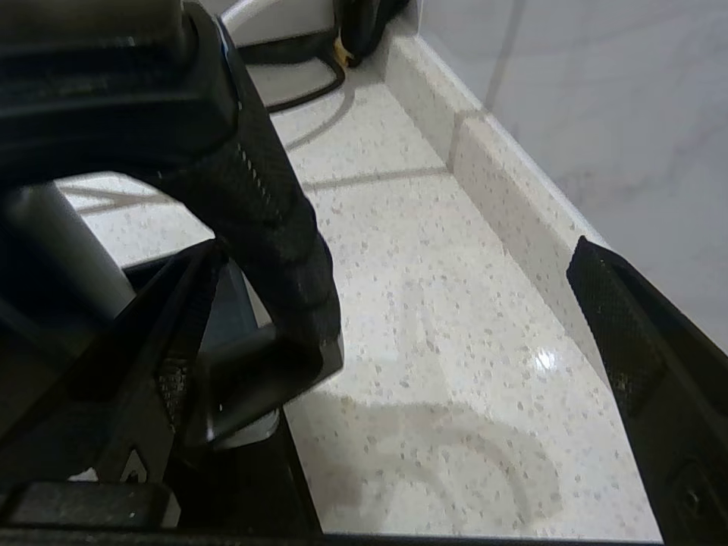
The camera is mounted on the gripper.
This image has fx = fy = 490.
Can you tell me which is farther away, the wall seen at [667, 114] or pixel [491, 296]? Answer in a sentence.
Ranking the wall seen at [667, 114] and pixel [491, 296] by depth, the farther comes out as pixel [491, 296].
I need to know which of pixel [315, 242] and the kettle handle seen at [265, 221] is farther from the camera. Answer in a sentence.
Measured from the camera, the farther of pixel [315, 242] and the kettle handle seen at [265, 221] is pixel [315, 242].
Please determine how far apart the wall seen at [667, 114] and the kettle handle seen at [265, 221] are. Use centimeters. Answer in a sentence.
In the real scene, the wall seen at [667, 114] and the kettle handle seen at [265, 221] are separated by 16.6 cm, point to point.
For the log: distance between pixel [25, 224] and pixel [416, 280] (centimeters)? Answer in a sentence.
Going straight from pixel [25, 224] to pixel [416, 280] covers 21.4 cm.
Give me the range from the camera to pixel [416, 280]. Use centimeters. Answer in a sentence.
Relative to the camera, pixel [416, 280] sits at a depth of 28.3 cm.
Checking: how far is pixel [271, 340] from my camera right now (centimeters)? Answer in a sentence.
In camera coordinates, pixel [271, 340] has a depth of 16.8 cm.
